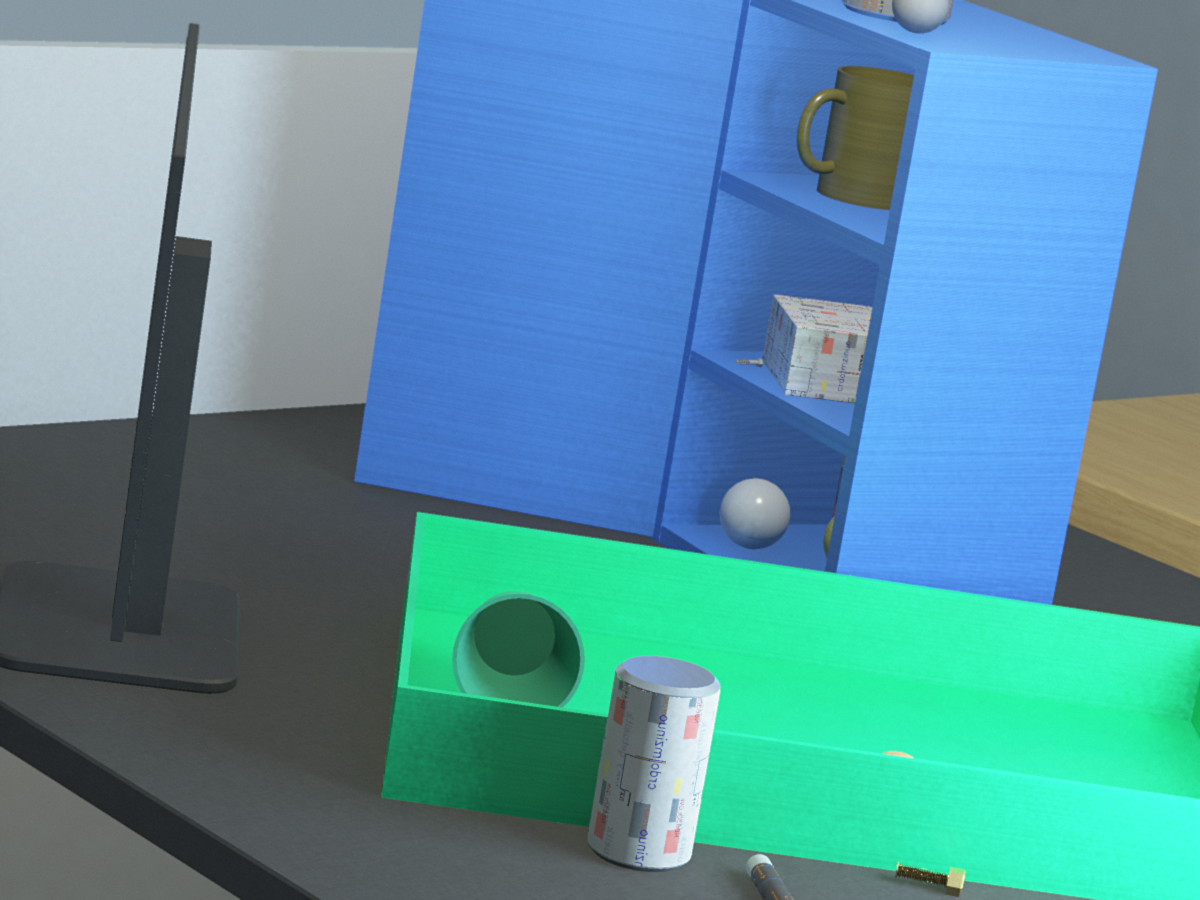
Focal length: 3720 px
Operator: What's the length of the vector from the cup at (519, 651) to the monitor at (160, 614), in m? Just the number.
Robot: 0.25
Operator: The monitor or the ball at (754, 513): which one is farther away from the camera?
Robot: ball
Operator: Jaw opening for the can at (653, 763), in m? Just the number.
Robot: 0.07
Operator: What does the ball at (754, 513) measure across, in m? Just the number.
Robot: 0.06
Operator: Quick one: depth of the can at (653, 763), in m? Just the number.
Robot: 2.29
